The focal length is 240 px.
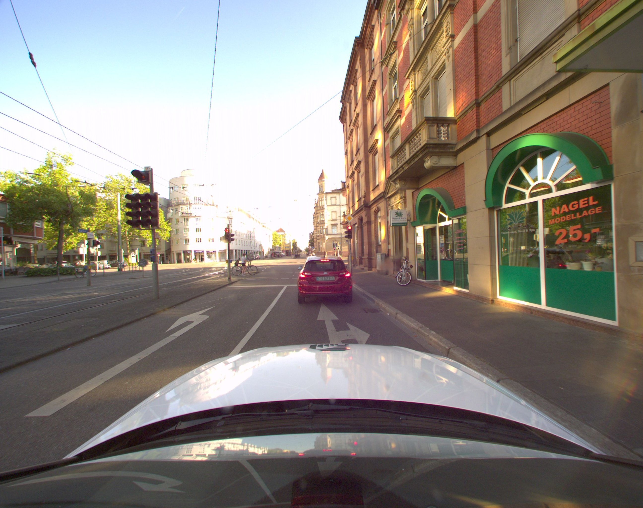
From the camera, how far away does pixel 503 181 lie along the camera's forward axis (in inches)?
225

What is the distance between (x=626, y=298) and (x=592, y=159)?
217 centimetres

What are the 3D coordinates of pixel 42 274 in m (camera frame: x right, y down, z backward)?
(-26.55, 2.00, -22.49)

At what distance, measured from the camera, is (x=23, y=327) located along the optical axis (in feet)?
17.2

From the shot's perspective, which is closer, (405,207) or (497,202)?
(497,202)

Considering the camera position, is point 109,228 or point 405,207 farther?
point 109,228

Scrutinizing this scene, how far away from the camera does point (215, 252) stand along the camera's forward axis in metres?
66.0

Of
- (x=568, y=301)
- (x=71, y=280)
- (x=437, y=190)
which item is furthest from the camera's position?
(x=71, y=280)

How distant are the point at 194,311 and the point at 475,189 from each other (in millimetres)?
8276

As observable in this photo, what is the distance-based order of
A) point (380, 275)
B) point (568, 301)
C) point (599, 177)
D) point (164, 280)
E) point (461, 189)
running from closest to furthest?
point (599, 177) → point (568, 301) → point (461, 189) → point (380, 275) → point (164, 280)

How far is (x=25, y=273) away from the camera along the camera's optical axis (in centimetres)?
2515

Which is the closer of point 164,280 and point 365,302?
point 365,302

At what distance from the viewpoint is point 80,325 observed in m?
5.24

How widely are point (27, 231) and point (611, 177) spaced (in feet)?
119

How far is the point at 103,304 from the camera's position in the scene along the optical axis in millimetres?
7585

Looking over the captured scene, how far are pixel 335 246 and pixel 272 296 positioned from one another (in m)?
57.4

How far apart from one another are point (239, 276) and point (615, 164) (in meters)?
16.5

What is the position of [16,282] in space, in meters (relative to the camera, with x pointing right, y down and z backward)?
(-24.44, 2.31, -19.01)

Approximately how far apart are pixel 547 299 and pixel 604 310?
92 cm

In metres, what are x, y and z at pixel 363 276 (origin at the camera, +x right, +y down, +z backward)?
(2.21, 1.37, -14.09)

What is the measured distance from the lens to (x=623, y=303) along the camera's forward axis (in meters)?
3.62

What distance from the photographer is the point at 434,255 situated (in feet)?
32.2

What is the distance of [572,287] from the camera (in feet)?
14.3
